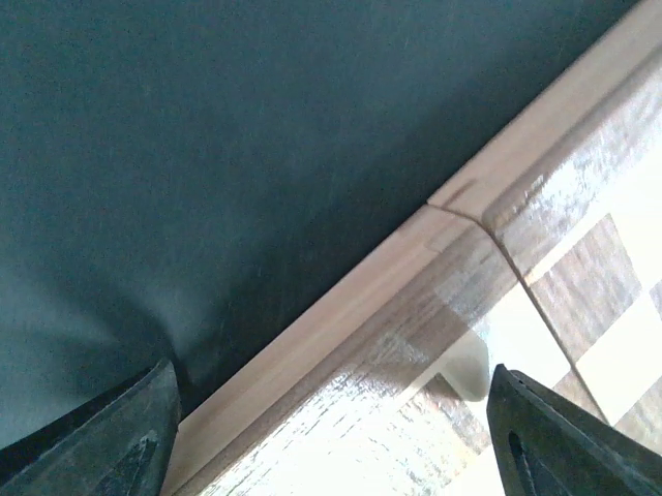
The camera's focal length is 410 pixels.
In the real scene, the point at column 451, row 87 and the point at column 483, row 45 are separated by 1.3 cm, point to point.
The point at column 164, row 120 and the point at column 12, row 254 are 4.1 cm apart.
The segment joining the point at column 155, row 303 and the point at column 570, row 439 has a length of 8.5 cm.
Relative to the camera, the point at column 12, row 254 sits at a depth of 8.1 cm.
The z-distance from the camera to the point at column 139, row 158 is 8.3 cm.
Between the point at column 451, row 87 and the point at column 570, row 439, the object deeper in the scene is the point at column 451, row 87.
